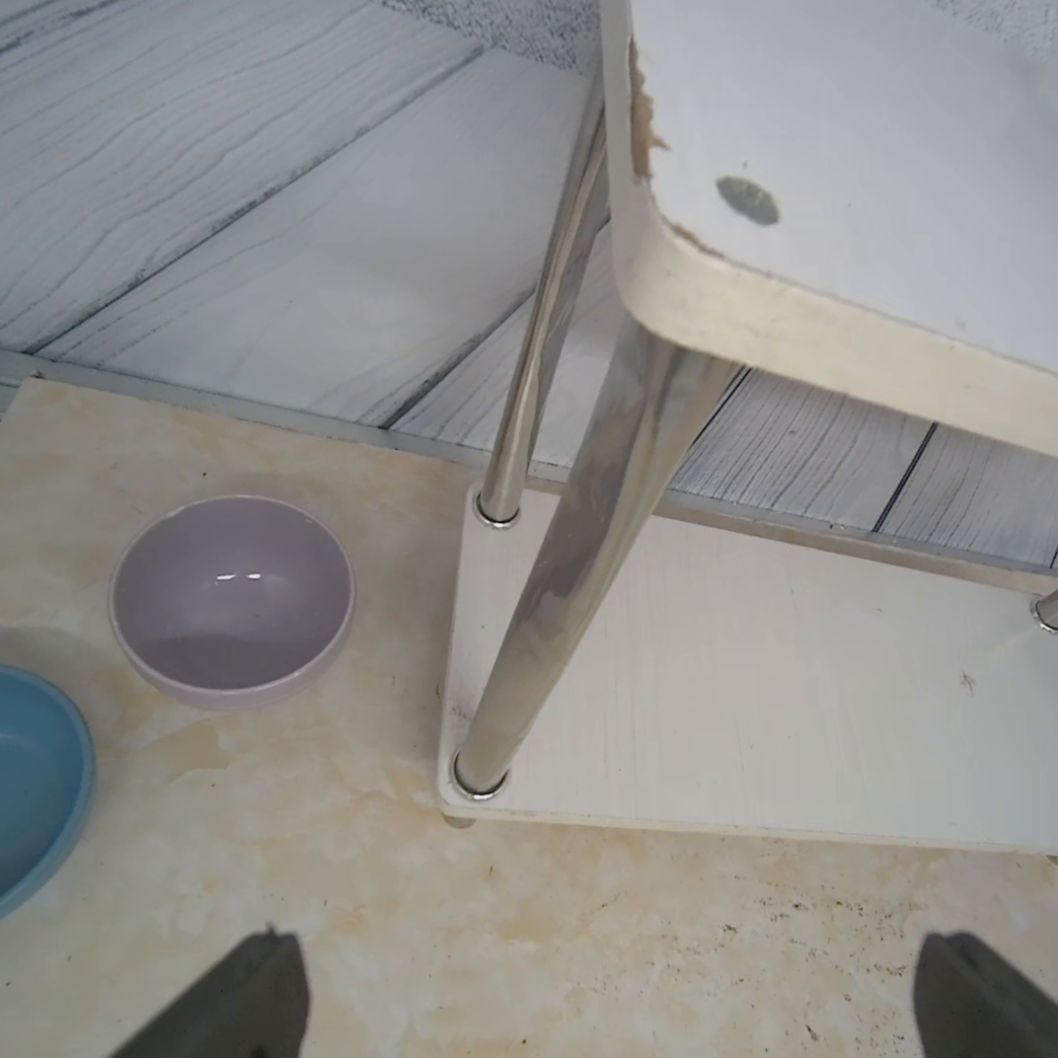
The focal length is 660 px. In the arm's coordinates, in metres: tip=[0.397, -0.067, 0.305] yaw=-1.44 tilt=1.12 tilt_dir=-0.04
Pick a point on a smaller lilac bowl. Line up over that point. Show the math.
Smaller lilac bowl: at (228, 597)
Going straight down, the gripper lands at: (394, 1043)
Gap right in the picture ≈ -0.127 m
Gap up in the picture ≈ 0.197 m
Picture right, in the arm's axes = (cos(yaw), sin(yaw)) = (cos(-1.44), sin(-1.44)) = (0.130, -0.991)
Picture up, in the arm's axes = (-sin(yaw), cos(yaw)) = (0.991, 0.130)
Move = gap right × picture right + gap up × picture up = -0.127 × (0.130, -0.991) + 0.197 × (0.991, 0.130) = (0.179, 0.151) m
New position = tip + move = (0.397, -0.067) + (0.179, 0.151) = (0.576, 0.084) m
Length of the move = √(0.179² + 0.151²) = 0.234 m
Lined up before the move (within 0.02 m)? 0.234 ≥ 0.02, so no
